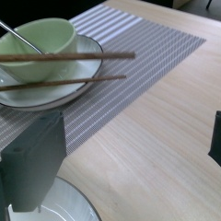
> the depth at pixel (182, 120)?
24.4 cm
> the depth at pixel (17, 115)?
30.1 cm
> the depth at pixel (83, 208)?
16.6 cm
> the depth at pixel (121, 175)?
21.4 cm
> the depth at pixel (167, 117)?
25.0 cm
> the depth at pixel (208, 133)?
22.6 cm
